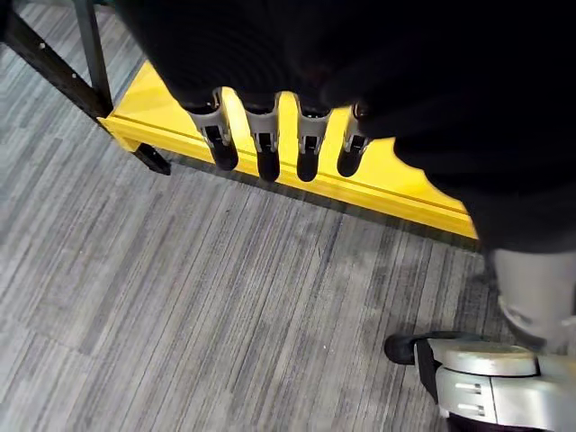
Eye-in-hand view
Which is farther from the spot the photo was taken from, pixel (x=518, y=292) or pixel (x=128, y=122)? pixel (x=128, y=122)
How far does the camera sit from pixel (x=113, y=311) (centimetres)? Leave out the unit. 60
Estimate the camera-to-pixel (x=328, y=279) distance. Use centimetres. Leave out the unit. 57
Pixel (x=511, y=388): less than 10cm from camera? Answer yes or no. no
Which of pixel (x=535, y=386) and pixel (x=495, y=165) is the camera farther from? pixel (x=535, y=386)
